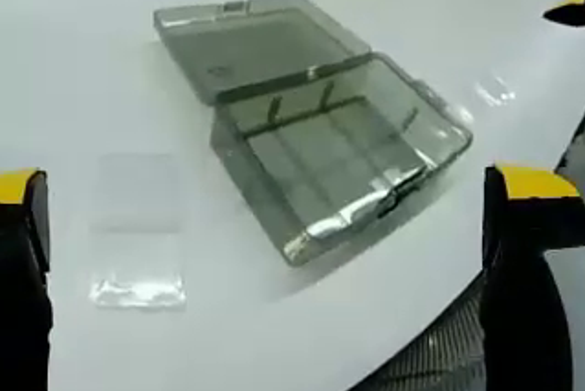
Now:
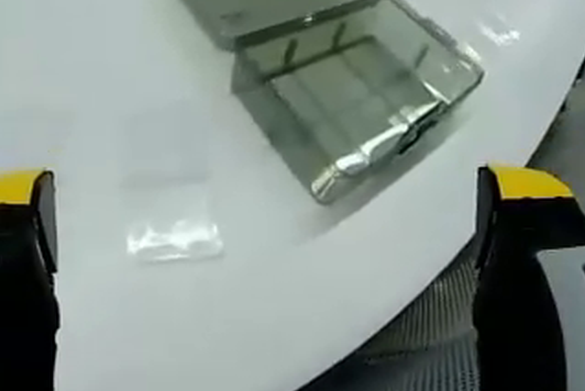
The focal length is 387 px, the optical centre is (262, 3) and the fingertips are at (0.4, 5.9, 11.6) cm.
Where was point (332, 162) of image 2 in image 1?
[304, 227]
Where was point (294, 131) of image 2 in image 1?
[269, 191]
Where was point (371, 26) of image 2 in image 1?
[361, 86]
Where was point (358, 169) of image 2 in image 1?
[332, 234]
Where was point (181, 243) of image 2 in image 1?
[143, 292]
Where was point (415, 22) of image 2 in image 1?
[406, 84]
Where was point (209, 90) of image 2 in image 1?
[189, 144]
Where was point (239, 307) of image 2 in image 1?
[199, 359]
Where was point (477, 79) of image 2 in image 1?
[466, 144]
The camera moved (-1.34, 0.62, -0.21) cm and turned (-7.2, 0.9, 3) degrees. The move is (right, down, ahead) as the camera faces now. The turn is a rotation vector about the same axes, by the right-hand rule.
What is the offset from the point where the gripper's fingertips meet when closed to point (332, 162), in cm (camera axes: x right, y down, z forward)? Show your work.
In image 1: (304, 227)
Lens distortion: significant, but it mostly cancels in the depth
Without the rotation = (304, 227) rotated by (7.2, -0.9, -3) degrees = (305, 164)
Parallax in x = 305 − 332 = -27 px
Pixels from centre = 305 − 262 = 43 px
Depth = (focal length × move right − pixels from centre × move ahead) ÷ parallax = (387 × (-1.34) − 43 × (-0.21)) ÷ (-27) = (-518.58 − (-9.03)) ÷ (-27) = -509.55 ÷ (-27) = 18.9 cm
Right of the camera ≈ 3.7 cm
Down from the camera ≈ 8.3 cm
Offset = (right, down, depth) − fingertips = (3.7, 8.3, 18.9) − (0.4, 5.9, 11.6) = (3.3, 2.4, 7.3) cm
If I closed now, would that point be between the fingertips? no
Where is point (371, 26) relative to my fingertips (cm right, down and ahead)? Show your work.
In image 1: (361, 86)
Lens distortion: small
Without the rotation = (361, 86) rotated by (7.2, -0.9, -3) degrees = (356, 31)
Parallax in x = 356 − 371 = -15 px
Pixels from centre = 356 − 262 = 94 px
Depth = (focal length × move right − pixels from centre × move ahead) ÷ parallax = (387 × (-1.34) − 94 × (-0.21)) ÷ (-15) = (-518.58 − (-19.74)) ÷ (-15) = -498.84 ÷ (-15) = 33.3 cm
Right of the camera ≈ 9.6 cm
Down from the camera ≈ 2.0 cm
Offset = (right, down, depth) − fingertips = (9.6, 2.0, 33.3) − (0.4, 5.9, 11.6) = (9.2, -3.9, 21.7) cm
If I closed now, would that point be between the fingertips? no
